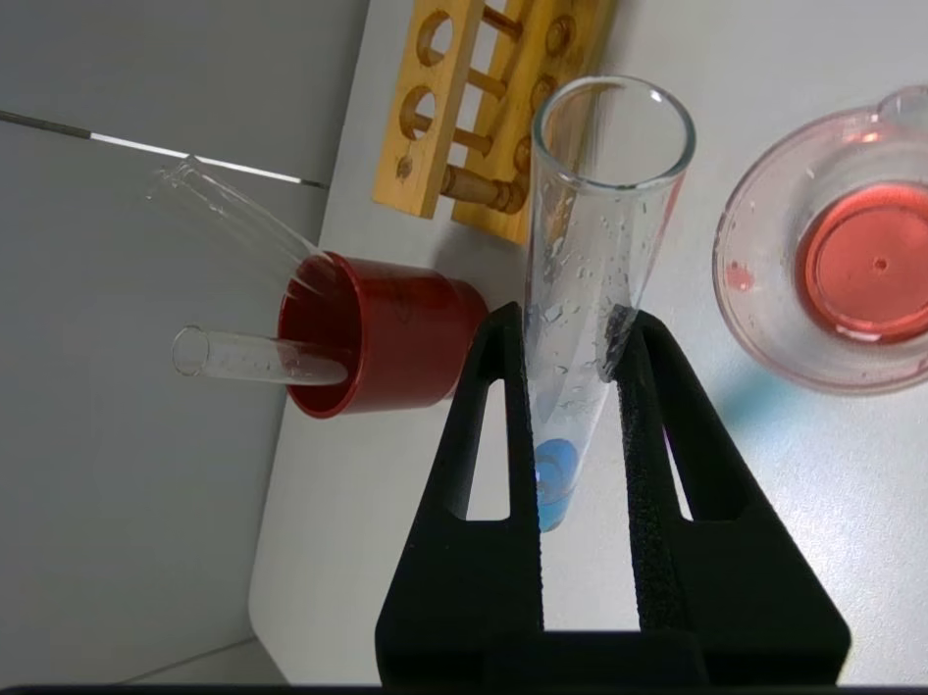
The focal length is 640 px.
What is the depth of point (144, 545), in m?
0.479
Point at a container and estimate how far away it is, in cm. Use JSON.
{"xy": [755, 293], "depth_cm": 25.0}
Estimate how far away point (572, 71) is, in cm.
30.3
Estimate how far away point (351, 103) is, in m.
0.451
